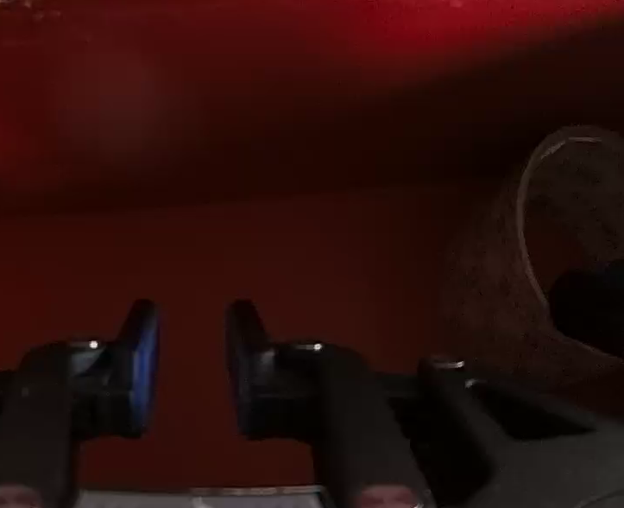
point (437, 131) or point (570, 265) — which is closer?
point (437, 131)

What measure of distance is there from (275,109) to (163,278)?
0.080m

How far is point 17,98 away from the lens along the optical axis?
141 millimetres

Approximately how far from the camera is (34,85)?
0.137 meters

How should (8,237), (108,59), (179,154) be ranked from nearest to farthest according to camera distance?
1. (108,59)
2. (179,154)
3. (8,237)

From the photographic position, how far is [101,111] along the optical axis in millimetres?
155

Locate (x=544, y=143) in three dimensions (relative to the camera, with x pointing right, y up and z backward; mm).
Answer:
(78, 34, -201)

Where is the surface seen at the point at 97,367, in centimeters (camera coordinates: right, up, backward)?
(-3.4, -1.9, -9.9)

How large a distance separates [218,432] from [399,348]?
0.070m

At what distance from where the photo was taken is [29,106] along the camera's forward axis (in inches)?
5.72

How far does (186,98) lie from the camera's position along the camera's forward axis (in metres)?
0.158

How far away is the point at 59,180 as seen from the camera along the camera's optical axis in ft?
0.629

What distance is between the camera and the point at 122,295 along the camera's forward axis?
0.216m

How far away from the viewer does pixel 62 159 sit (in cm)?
17.8

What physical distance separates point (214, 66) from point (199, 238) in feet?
0.301

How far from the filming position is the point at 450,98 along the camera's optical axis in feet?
0.617

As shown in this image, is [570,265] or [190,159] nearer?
[190,159]

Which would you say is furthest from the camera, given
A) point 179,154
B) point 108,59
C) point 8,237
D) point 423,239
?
point 423,239

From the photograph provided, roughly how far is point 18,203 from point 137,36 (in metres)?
0.102

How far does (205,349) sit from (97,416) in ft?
0.403

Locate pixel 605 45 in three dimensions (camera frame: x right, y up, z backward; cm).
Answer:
(9.2, 5.9, -17.4)

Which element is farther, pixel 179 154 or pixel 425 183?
pixel 425 183

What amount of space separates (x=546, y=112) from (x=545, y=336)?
0.077m
